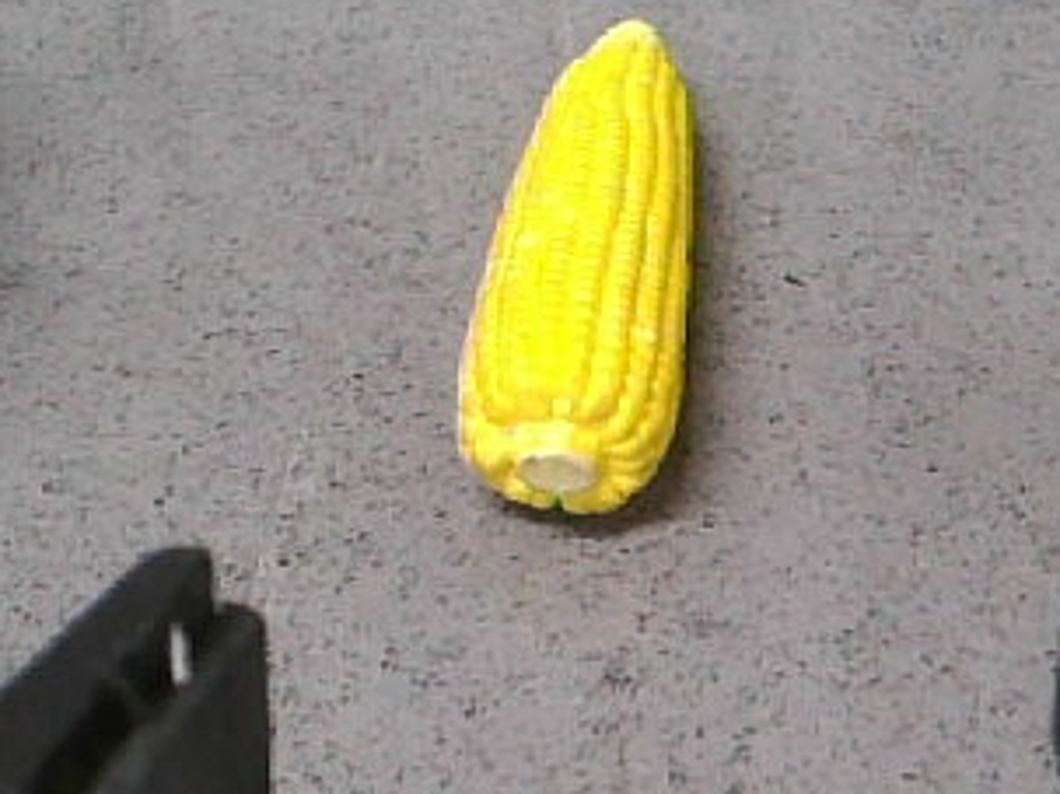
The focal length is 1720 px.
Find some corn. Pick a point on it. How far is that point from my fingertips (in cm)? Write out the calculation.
Where the fingertips would meet: at (662, 662), depth ≈ 11.7 cm
Corn: at (571, 369), depth ≈ 37.7 cm
Ahead = object depth - fingertip depth = 37.7 - 11.7 = 26.0 cm
Right of the fingertips ≈ -1.3 cm
Down from the fingertips ≈ 0.7 cm
Total distance = sqrt(ahead^2 + right^2 + down^2) = sqrt(26.0^2 + (-1.3)^2 + 0.7^2) = 26.0 cm
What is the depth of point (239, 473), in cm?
41.8
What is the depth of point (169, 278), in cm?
47.9
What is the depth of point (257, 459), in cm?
42.1
